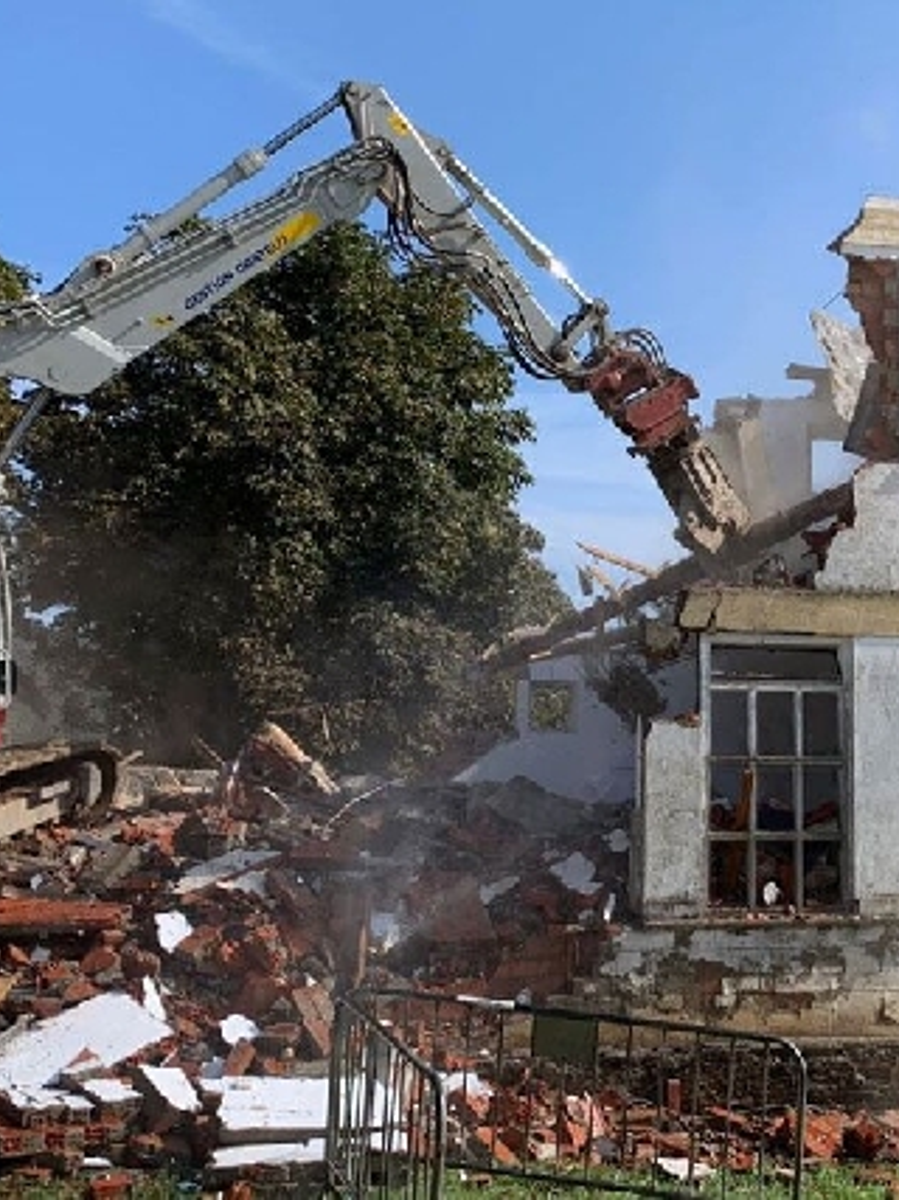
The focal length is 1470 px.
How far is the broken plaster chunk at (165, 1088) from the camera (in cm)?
871.9
